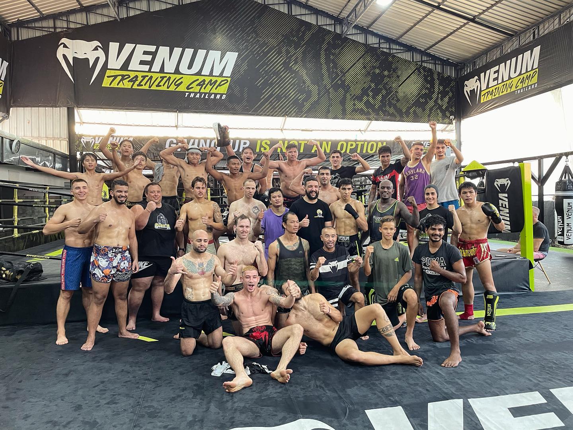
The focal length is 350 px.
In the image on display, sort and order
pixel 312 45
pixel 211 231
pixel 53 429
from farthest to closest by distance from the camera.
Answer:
1. pixel 312 45
2. pixel 211 231
3. pixel 53 429

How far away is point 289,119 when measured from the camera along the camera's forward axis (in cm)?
1388

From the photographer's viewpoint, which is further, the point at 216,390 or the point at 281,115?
the point at 281,115

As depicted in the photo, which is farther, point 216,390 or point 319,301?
point 319,301

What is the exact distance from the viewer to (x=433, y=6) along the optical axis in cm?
1248

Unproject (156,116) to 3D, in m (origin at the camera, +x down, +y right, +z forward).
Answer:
(-3.64, -4.82, 12.98)

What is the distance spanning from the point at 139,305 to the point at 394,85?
13.6 m

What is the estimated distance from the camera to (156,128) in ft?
42.4

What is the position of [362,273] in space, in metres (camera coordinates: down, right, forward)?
(0.85, 1.10, 5.09)

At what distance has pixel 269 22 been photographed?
13.6 metres

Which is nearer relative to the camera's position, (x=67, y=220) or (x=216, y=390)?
(x=216, y=390)

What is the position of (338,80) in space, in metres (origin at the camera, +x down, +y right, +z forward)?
(-5.35, 2.07, 13.97)

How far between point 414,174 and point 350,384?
11.0 ft

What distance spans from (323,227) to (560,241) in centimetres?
615

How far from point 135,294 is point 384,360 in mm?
2974

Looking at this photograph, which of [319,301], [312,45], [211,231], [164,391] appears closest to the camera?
[164,391]

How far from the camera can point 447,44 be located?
48.2 ft

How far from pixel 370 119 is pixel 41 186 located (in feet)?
38.0

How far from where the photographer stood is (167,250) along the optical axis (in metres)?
4.40

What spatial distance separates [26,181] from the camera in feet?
28.0

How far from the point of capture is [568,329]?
13.1ft

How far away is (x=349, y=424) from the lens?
2.31 m

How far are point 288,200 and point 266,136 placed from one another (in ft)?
26.8
